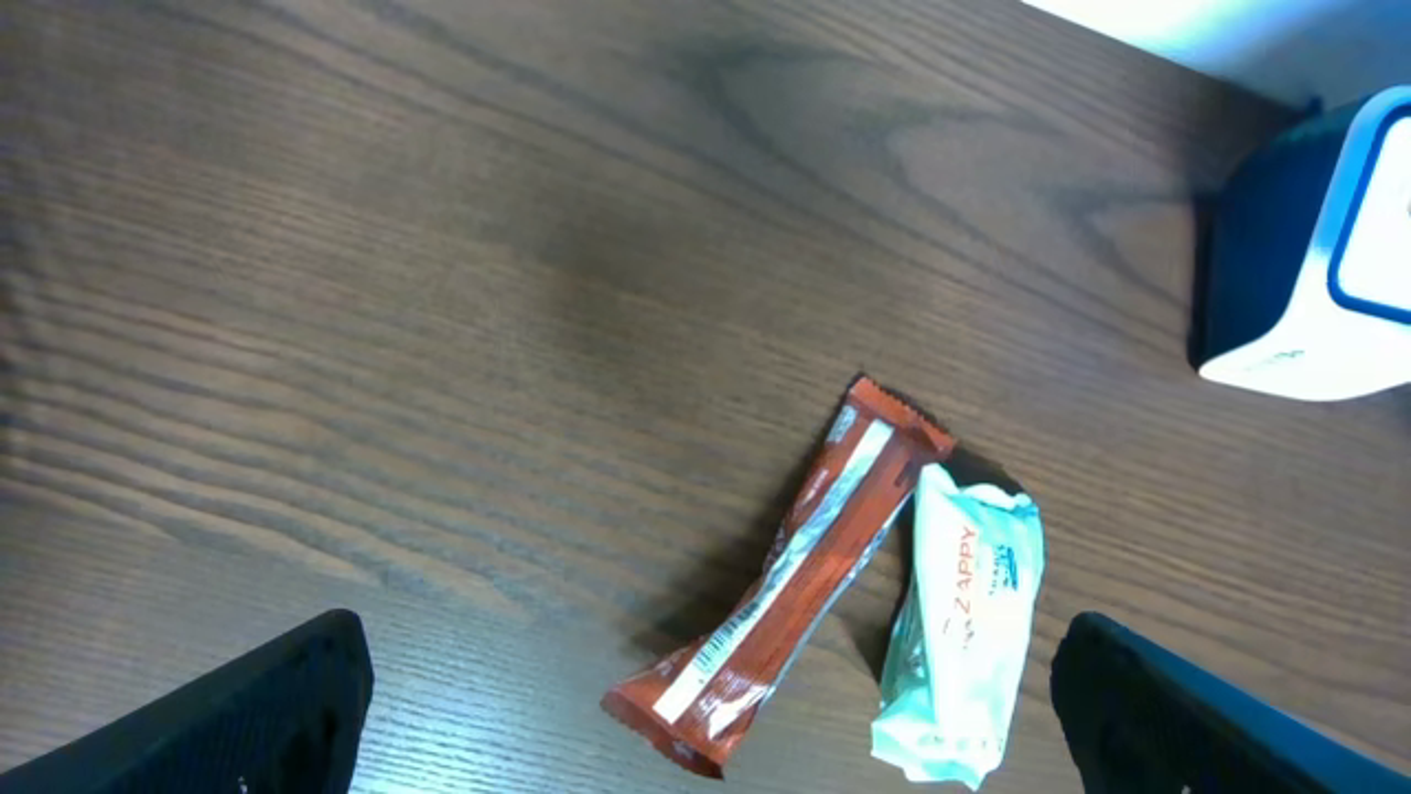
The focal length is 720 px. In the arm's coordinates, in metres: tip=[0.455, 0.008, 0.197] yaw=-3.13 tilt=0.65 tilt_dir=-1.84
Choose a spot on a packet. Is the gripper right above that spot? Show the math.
Packet: at (957, 649)
Spot straight below the gripper: (602, 562)
Error right in the image ≈ 0.129 m
Error up in the image ≈ -0.029 m
Image right, in the arm's axes = (cos(yaw), sin(yaw)) = (cos(-3.13), sin(-3.13)) = (-1.000, -0.012)
Image up, in the arm's axes = (-sin(yaw), cos(yaw)) = (0.012, -1.000)
Move = error right * image right + error up * image up = 0.129 * (-1.000, -0.012) + (-0.029) * (0.012, -1.000) = (-0.129, 0.027) m
Goal = tip + move = (0.455, 0.008) + (-0.129, 0.027) = (0.326, 0.035) m
Distance to move = sqrt((-0.129)^2 + 0.027^2) = 0.132 m
Lined up (within 0.02 m)? 0.132 >= 0.02, so no
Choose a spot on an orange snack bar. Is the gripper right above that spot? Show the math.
Orange snack bar: at (688, 702)
Spot straight below the gripper: (602, 562)
Error right in the image ≈ 0.029 m
Error up in the image ≈ -0.046 m
Image right, in the arm's axes = (cos(yaw), sin(yaw)) = (cos(-3.13), sin(-3.13)) = (-1.000, -0.012)
Image up, in the arm's axes = (-sin(yaw), cos(yaw)) = (0.012, -1.000)
Move = error right * image right + error up * image up = 0.029 * (-1.000, -0.012) + (-0.046) * (0.012, -1.000) = (-0.030, 0.046) m
Goal = tip + move = (0.455, 0.008) + (-0.030, 0.046) = (0.425, 0.054) m
Distance to move = sqrt((-0.030)^2 + 0.046^2) = 0.055 m
Lined up (within 0.02 m)? 0.055 >= 0.02, so no
